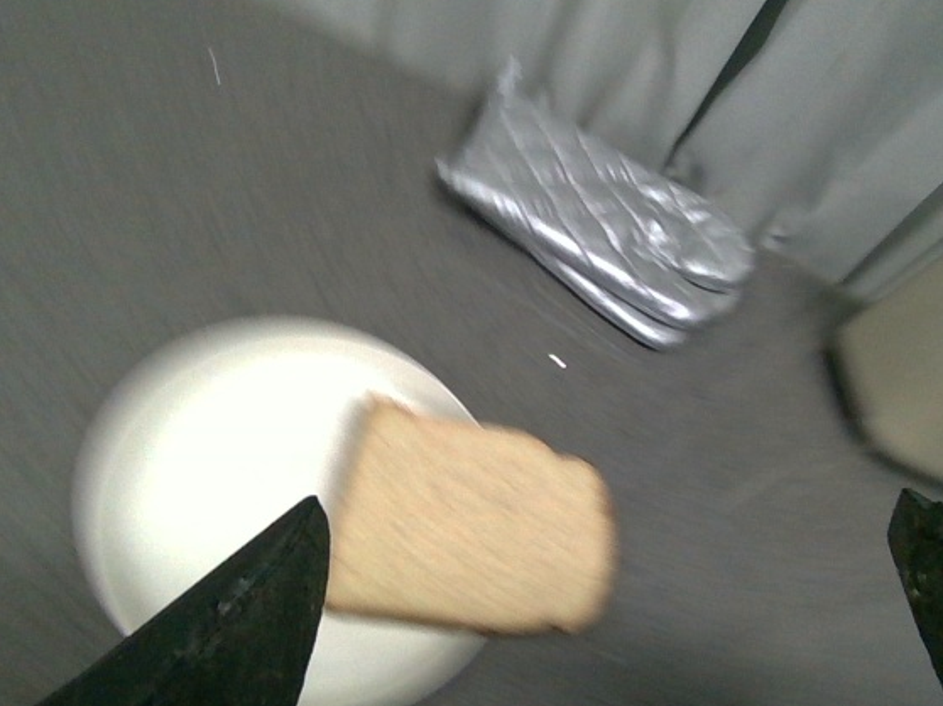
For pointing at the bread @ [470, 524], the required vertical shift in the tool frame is down.
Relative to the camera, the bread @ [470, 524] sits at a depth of 13 inches.
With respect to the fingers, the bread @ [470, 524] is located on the left.
